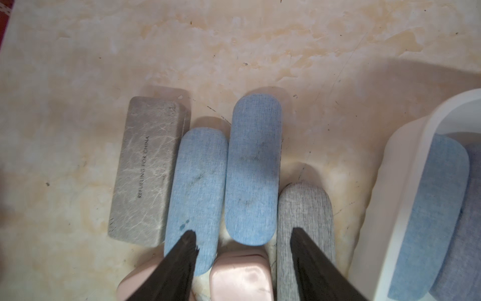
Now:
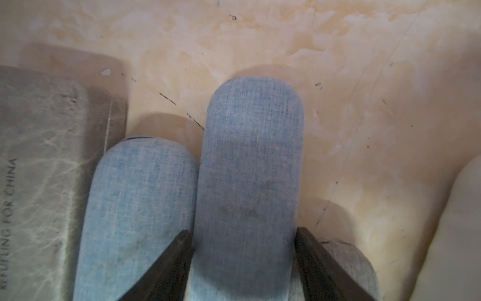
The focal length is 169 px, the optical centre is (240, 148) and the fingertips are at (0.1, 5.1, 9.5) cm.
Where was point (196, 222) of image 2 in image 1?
[228, 167]
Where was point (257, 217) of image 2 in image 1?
[258, 160]
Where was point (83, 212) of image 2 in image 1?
[175, 162]
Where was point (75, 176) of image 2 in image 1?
[173, 143]
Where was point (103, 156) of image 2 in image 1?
[183, 135]
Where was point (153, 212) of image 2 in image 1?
[207, 160]
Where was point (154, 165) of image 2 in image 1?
[208, 138]
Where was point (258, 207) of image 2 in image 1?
[258, 155]
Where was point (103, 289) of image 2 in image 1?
[184, 197]
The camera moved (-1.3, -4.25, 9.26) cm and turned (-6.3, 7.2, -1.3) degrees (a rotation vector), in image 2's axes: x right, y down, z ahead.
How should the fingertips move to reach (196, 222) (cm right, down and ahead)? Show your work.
Same point in image 1: (228, 167)
Lens distortion: small
Corrected for the turn = (228, 167) rotated by (6.3, -7.2, 1.3) degrees = (206, 148)
Disparity in y = 148 − 222 = -74 px
Pixels from centre = 148 − 148 = 0 px
Depth = (focal length × move down − pixels from centre × move ahead) / disparity = (169 × (-4.25) − 0 × 9.26) / (-74) = (-718.25 − 0) / (-74) = -718.25 / (-74) = 9.7 cm
Right of the camera ≈ -2.5 cm
Down from the camera ≈ 4.0 cm
Offset = (right, down, depth) − fingertips = (-2.5, 4.0, 9.7) − (0.1, 5.1, 9.5) = (-2.6, -1.1, 0.2) cm
Would closing now pinch that exact spot? maybe
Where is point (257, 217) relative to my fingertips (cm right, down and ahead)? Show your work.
Same point in image 1: (258, 160)
Lens distortion: small
Corrected for the turn = (258, 160) rotated by (6.3, -7.2, 1.3) degrees = (237, 142)
Disparity in y = 142 − 217 = -75 px
Pixels from centre = 142 − 148 = -6 px
Depth = (focal length × move down − pixels from centre × move ahead) / disparity = (169 × (-4.25) − (-6) × 9.26) / (-75) = (-718.25 − (-55.56)) / (-75) = -662.69 / (-75) = 8.8 cm
Right of the camera ≈ 0.9 cm
Down from the camera ≈ 3.4 cm
Offset = (right, down, depth) − fingertips = (0.9, 3.4, 8.8) − (0.1, 5.1, 9.5) = (0.8, -1.7, -0.7) cm
Would closing now pinch that exact spot? no
